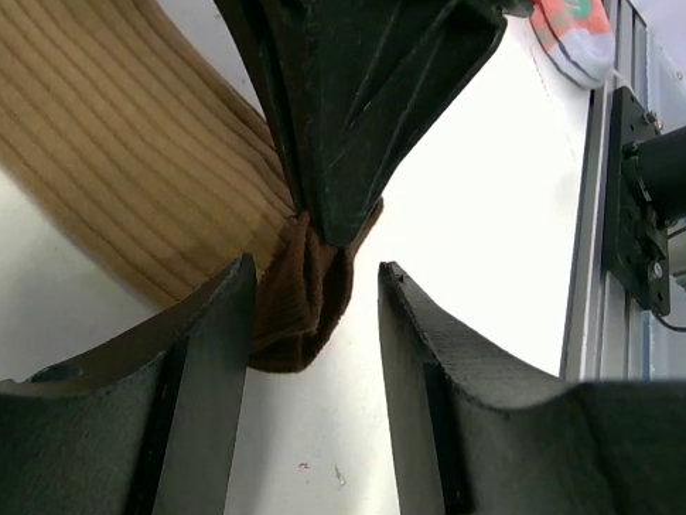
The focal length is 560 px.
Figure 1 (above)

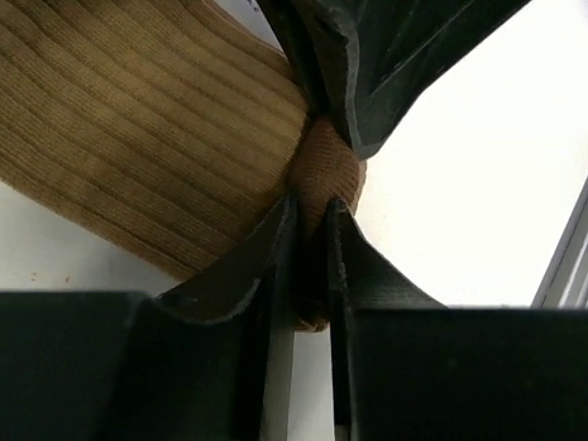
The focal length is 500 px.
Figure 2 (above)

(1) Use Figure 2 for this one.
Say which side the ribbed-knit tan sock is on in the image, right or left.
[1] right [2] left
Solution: 2
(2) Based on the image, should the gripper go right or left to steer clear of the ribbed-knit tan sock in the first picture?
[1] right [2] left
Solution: 1
